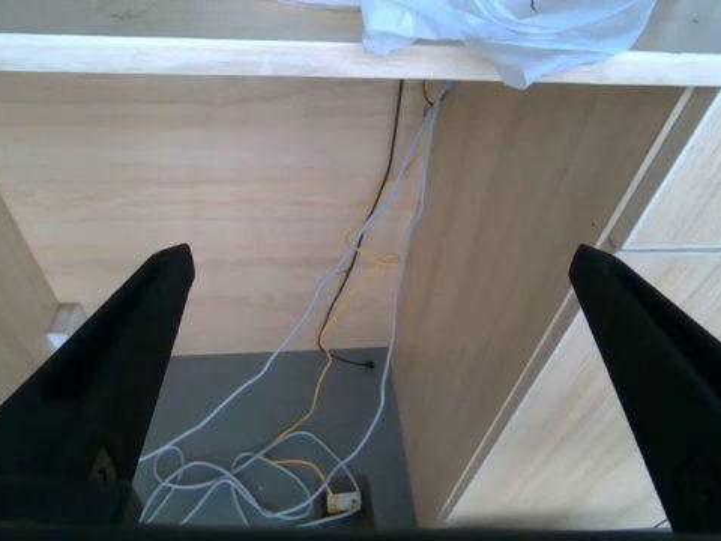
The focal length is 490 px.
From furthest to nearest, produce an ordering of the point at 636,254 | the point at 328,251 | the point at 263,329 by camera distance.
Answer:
the point at 263,329 → the point at 328,251 → the point at 636,254

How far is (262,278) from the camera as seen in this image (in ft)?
3.20

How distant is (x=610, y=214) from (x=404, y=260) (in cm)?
58.4

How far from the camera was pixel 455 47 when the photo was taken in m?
0.25

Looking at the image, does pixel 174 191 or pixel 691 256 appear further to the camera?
pixel 174 191

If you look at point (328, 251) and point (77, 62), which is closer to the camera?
point (77, 62)

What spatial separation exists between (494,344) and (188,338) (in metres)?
0.76

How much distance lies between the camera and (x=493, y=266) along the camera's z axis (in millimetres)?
572

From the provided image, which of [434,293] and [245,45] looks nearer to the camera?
[245,45]

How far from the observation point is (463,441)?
2.230 ft

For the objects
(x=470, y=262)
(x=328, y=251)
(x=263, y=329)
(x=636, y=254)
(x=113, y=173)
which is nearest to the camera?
(x=636, y=254)

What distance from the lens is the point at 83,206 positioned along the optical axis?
0.82m

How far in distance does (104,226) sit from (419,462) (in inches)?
27.67

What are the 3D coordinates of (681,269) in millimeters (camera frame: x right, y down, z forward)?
(287, 0, 449)

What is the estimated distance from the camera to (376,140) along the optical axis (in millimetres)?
775

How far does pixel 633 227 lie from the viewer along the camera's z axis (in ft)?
1.29

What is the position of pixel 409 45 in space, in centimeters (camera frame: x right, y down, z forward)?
(2.4, -11.1, 24.8)

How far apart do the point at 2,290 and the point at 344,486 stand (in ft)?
2.29

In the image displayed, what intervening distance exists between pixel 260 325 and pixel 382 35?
90.8 centimetres

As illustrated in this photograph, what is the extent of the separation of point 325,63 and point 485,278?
39.2 centimetres

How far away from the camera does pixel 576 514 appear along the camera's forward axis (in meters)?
0.76

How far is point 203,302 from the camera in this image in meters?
1.01

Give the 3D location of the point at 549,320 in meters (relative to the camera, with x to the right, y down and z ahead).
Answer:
(0.172, 0.047, 0.456)
